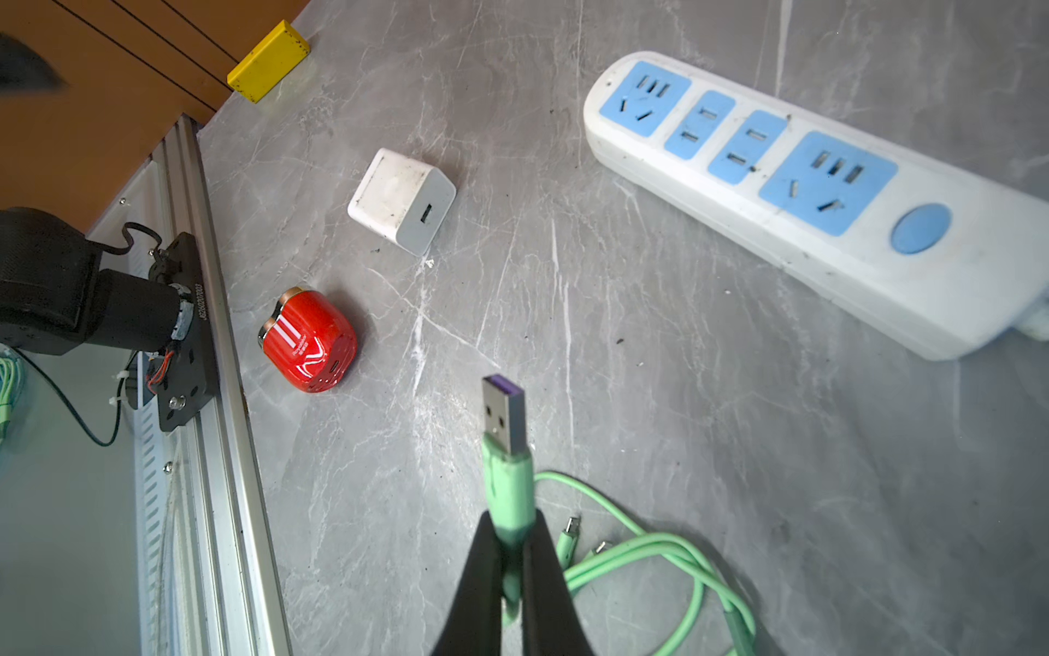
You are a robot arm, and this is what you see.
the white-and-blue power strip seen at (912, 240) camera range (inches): 5
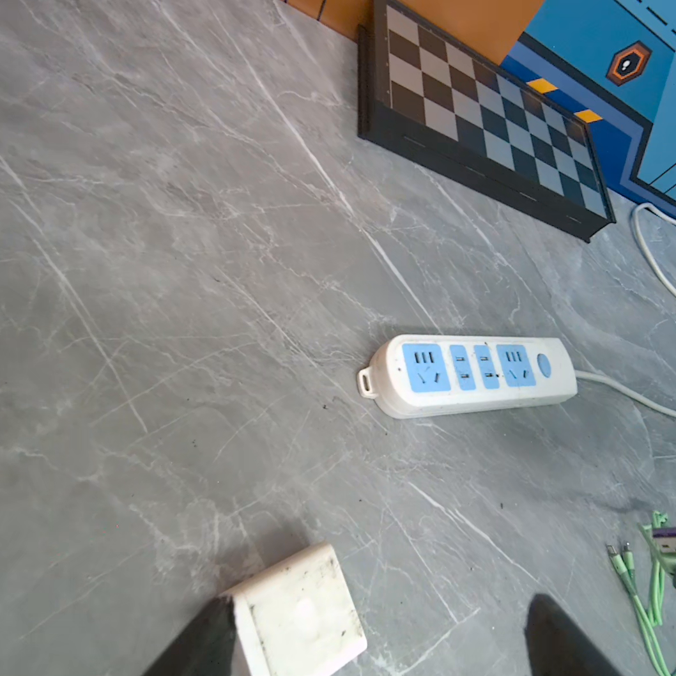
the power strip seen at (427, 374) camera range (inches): 12
